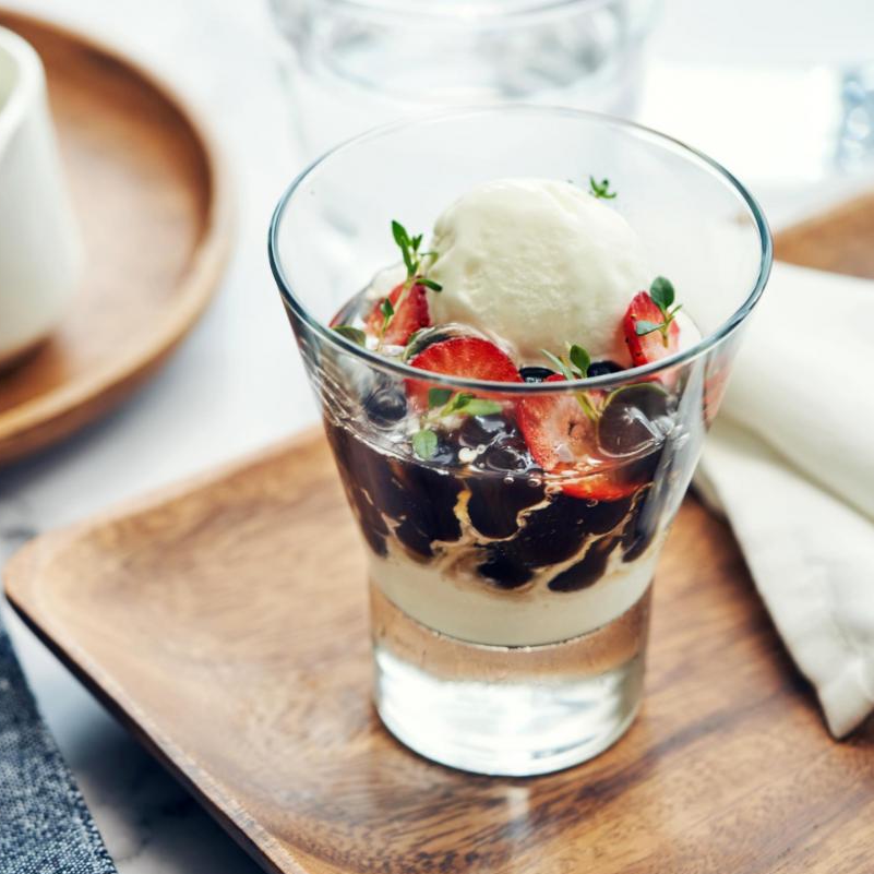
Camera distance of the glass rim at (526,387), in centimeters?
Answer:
about 33 centimeters
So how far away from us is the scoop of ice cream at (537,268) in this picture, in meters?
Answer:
about 0.36 meters
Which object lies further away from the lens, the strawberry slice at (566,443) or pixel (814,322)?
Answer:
pixel (814,322)
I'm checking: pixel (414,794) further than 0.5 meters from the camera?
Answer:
no
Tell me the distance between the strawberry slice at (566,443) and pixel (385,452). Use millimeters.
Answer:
about 31 millimeters
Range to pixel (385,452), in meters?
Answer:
about 0.35 meters
